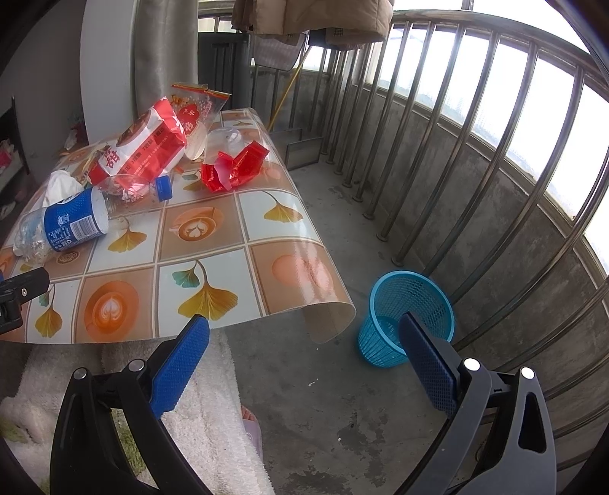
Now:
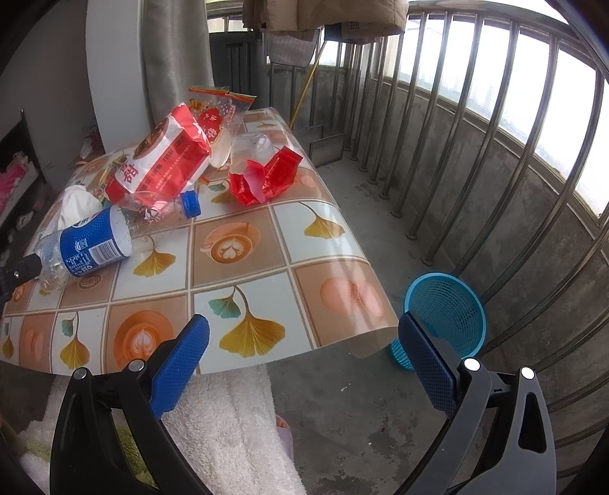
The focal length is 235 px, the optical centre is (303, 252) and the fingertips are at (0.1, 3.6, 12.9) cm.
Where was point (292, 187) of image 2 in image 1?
[257, 178]
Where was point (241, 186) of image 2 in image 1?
[211, 175]
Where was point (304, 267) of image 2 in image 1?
[260, 245]
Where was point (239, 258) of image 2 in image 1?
[202, 237]
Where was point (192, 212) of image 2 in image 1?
[165, 195]
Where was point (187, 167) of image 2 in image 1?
[164, 156]
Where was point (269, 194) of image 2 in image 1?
[235, 183]
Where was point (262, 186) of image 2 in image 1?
[230, 175]
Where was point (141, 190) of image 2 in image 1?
[121, 173]
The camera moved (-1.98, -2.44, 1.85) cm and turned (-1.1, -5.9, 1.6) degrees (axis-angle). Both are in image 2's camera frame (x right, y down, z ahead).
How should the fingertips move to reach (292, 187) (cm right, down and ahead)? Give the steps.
Same point in image 1: (257, 178)
Lens distortion: too large to triangulate
Depth by eye ≈ 30.8 cm
Right of the camera ≈ -1.5 cm
Down from the camera ≈ -8.7 cm
Offset = (right, down, depth) - fingertips = (-1.5, -8.7, 30.8) - (0.1, 3.6, 12.9) = (-1.6, -12.3, 17.9) cm
Between the fingers? no
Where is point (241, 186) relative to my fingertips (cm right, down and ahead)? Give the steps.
Same point in image 1: (211, 175)
Lens distortion: too large to triangulate
Depth by eye ≈ 27.5 cm
Right of the camera ≈ -7.7 cm
Down from the camera ≈ -8.2 cm
Offset = (right, down, depth) - fingertips = (-7.7, -8.2, 27.5) - (0.1, 3.6, 12.9) = (-7.8, -11.8, 14.6) cm
Between the fingers? no
